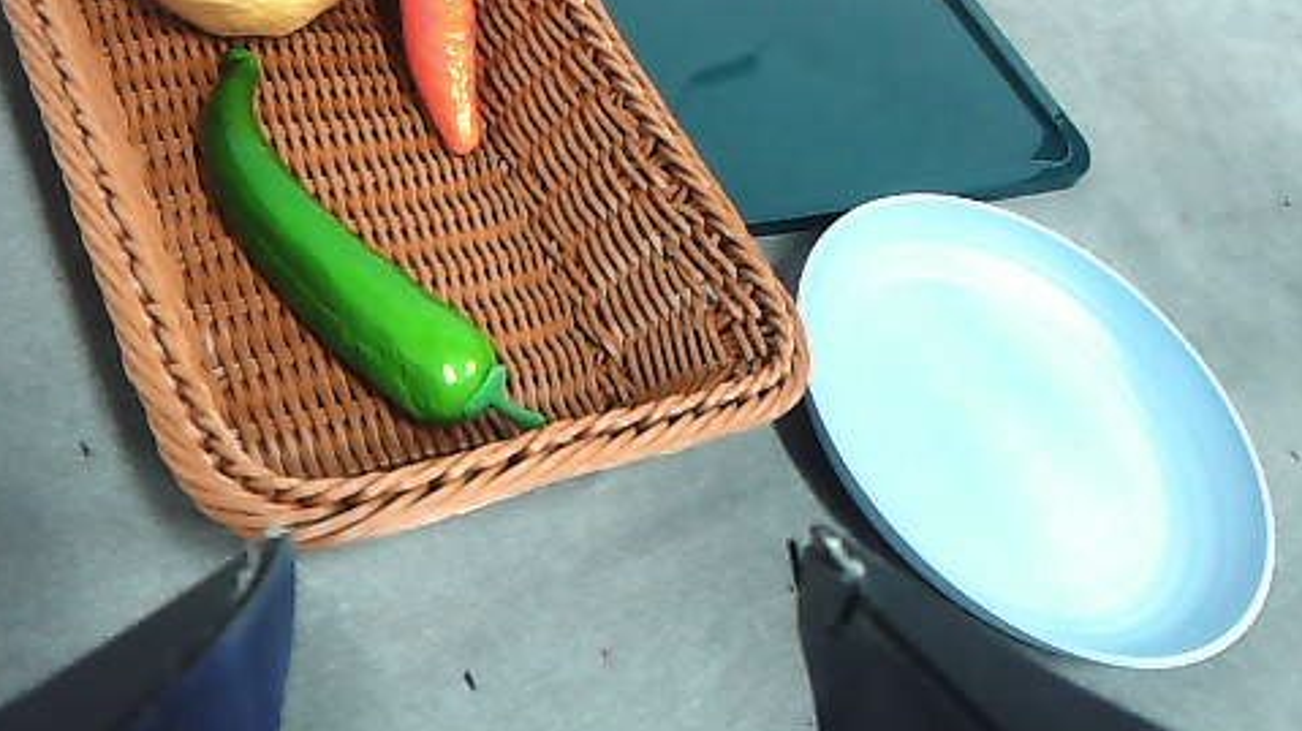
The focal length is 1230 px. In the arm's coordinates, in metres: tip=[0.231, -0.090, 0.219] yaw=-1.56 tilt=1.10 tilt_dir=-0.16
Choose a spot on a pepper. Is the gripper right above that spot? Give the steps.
Pepper: pixel (341, 267)
Where the gripper would land: below the picture
Gap right in the picture ≈ -0.012 m
Gap up in the picture ≈ 0.182 m
Picture right, in the arm's axes = (cos(yaw), sin(yaw)) = (cos(-1.56), sin(-1.56)) = (0.011, -1.000)
Picture up, in the arm's axes = (-sin(yaw), cos(yaw)) = (1.000, 0.011)
Move = gap right · picture right + gap up · picture up = -0.012 · (0.011, -1.000) + 0.182 · (1.000, 0.011) = (0.182, 0.014) m
New position = tip + move = (0.231, -0.090) + (0.182, 0.014) = (0.413, -0.076) m
Distance to move = √(0.182² + 0.014²) = 0.183 m
Lined up (within 0.02 m)? 0.183 ≥ 0.02, so no
